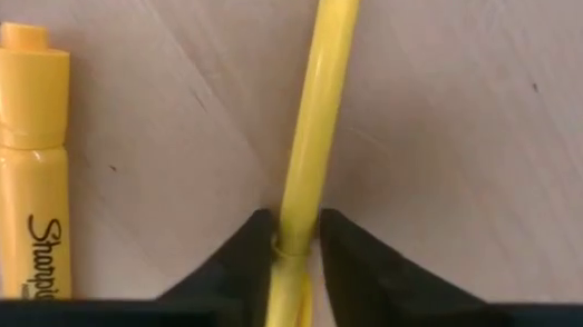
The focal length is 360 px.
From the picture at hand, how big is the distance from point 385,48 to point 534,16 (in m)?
0.035

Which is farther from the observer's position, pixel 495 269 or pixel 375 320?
pixel 495 269

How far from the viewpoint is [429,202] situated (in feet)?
0.333

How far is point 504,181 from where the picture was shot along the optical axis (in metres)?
0.101

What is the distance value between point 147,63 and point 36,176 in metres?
0.038

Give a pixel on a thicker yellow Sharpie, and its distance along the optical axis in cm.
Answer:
(29, 184), 8.0 cm

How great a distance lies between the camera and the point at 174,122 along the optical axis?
0.298ft

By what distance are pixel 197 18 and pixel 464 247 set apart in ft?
0.312

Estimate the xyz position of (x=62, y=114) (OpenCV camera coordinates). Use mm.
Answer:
(-55, -12, 82)

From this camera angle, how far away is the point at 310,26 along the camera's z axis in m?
0.086

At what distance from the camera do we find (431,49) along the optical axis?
90 millimetres

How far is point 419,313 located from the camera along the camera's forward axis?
5.5 centimetres

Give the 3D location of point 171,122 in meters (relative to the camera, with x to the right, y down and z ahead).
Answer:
(-0.031, -0.011, 0.091)

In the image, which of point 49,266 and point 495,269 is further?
point 495,269

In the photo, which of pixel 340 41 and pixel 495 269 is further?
pixel 495 269

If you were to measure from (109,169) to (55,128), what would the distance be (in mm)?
18

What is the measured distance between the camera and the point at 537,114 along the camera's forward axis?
3.78 inches

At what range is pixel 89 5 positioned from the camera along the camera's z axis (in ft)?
0.267

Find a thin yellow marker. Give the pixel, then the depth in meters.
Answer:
(307, 128), 0.089 meters
